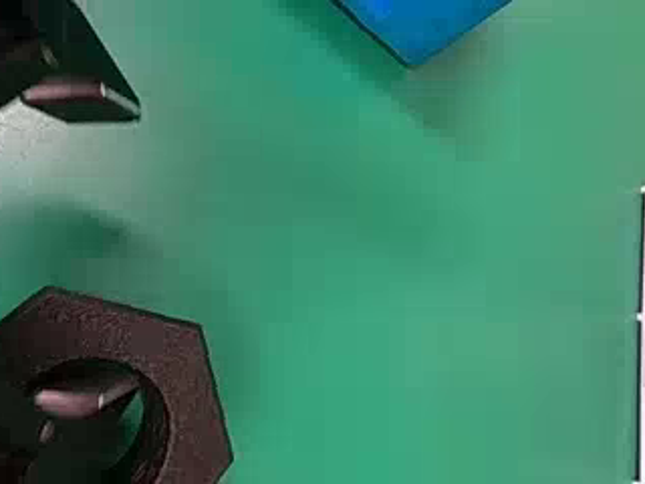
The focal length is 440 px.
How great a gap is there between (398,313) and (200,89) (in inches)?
6.62

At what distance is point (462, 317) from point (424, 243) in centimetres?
6.0

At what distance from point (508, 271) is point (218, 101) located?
24.5cm

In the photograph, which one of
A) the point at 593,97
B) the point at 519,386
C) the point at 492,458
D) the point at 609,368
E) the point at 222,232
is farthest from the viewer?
the point at 593,97

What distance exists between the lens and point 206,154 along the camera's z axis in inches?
8.55

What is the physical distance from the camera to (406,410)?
0.258 metres

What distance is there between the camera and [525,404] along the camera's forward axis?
1.041 feet

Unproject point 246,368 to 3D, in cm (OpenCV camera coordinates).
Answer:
(-3.6, 6.1, 21.0)

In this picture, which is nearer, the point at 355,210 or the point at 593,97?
the point at 355,210

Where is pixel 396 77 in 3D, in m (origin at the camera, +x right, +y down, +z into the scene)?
(0.051, -0.114, 0.300)

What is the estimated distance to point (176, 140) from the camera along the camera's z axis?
0.688 ft

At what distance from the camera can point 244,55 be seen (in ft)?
0.778

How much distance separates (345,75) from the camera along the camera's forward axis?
0.903ft

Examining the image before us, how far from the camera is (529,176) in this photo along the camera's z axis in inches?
14.63

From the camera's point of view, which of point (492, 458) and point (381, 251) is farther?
point (492, 458)

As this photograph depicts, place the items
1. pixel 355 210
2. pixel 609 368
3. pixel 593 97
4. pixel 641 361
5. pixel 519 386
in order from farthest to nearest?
pixel 593 97
pixel 641 361
pixel 609 368
pixel 519 386
pixel 355 210

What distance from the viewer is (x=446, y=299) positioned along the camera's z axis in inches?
11.50

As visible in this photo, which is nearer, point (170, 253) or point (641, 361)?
point (170, 253)

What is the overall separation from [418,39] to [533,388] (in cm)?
26.6

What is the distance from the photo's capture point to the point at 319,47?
10.51 inches

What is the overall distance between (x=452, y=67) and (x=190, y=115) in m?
0.219

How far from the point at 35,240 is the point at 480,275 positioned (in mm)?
270

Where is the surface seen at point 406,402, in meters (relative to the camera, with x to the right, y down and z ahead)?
(0.050, 0.097, 0.259)
